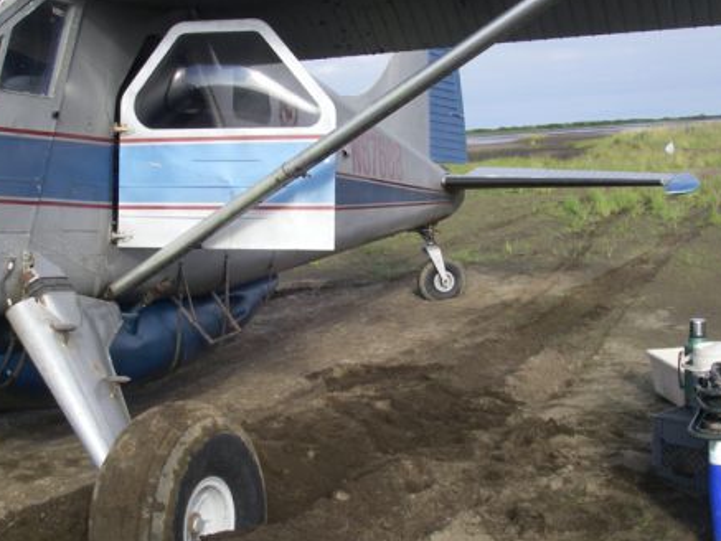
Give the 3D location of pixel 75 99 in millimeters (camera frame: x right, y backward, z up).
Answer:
(-1567, -5215, 939)

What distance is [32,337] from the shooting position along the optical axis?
4.35 m

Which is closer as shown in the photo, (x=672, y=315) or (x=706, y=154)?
(x=672, y=315)

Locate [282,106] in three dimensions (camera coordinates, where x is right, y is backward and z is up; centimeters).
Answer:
(-46, -575, 98)

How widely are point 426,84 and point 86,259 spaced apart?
2117 mm

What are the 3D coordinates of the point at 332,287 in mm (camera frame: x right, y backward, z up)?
(-349, -11925, -215)

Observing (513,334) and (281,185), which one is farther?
(513,334)

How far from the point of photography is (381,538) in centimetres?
425

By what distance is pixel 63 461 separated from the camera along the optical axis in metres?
5.53

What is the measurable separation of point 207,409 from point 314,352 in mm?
4247

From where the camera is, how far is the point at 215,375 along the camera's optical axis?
760 cm

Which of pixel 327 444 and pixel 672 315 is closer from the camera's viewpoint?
pixel 327 444

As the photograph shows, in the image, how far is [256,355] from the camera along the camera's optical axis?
27.3 feet

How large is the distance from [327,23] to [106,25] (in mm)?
1652

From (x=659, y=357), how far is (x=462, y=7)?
2611 millimetres

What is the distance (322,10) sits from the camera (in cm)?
639

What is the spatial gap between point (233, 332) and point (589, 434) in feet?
8.05

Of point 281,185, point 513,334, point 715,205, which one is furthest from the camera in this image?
point 715,205

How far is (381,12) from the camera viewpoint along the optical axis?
21.0 ft

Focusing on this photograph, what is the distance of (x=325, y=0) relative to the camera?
20.4 feet

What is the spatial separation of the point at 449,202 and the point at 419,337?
6.57 ft

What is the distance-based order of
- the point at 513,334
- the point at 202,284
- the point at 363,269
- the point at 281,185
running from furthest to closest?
the point at 363,269 > the point at 513,334 > the point at 202,284 > the point at 281,185

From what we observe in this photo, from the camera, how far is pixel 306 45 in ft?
22.6
